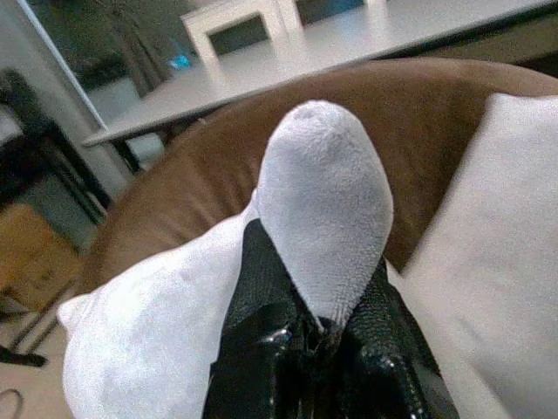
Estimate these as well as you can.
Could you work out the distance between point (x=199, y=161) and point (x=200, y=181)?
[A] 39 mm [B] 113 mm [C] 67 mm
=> A
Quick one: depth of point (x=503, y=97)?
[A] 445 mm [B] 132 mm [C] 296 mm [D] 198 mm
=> A
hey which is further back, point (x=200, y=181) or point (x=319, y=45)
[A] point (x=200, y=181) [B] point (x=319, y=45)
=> B
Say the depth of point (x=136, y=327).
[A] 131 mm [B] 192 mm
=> A
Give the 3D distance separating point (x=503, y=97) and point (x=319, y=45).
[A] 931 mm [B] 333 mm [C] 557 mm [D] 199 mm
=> C
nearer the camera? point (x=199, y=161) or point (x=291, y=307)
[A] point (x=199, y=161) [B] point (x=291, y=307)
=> B
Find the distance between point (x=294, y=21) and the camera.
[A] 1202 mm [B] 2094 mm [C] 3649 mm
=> A
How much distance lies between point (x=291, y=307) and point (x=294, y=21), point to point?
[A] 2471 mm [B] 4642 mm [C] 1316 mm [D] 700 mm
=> C
